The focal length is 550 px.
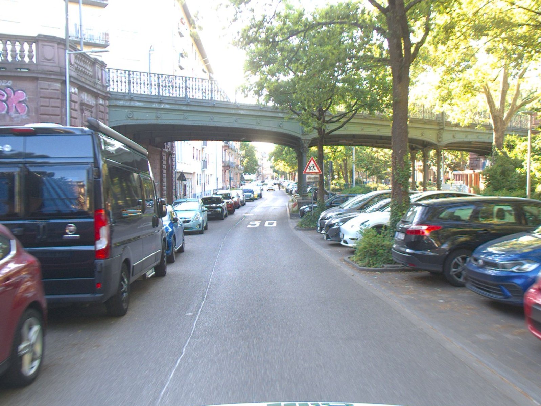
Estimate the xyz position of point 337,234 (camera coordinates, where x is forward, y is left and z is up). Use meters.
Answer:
(16.94, -2.08, -0.93)

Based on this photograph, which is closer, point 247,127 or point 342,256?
point 342,256

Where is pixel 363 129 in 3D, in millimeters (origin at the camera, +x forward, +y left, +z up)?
(37914, -6476, 4866)

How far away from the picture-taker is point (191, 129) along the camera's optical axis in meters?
34.1

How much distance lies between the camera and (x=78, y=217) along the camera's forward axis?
22.1ft

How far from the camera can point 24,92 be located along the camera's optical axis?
21.9 metres

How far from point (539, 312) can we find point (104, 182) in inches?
199

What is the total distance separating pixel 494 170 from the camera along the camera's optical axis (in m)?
32.5

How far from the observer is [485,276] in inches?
291

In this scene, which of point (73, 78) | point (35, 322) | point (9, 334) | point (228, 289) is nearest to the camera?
point (9, 334)

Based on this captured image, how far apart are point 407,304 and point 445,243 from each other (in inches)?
76.3

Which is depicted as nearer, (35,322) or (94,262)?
(35,322)

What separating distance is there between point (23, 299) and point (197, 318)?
2855 millimetres

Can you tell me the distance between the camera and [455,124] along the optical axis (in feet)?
143

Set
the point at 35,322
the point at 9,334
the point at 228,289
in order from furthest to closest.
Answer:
the point at 228,289, the point at 35,322, the point at 9,334

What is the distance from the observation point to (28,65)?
21.9 metres

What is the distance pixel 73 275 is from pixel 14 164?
1.48 metres

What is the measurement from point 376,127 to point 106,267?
33845 millimetres

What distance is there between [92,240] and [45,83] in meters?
17.5

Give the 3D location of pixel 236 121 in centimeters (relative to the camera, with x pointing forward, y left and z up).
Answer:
(3197, 197, 453)

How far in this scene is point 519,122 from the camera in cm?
4922

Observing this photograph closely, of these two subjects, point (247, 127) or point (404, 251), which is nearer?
point (404, 251)

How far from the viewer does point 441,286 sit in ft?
30.5
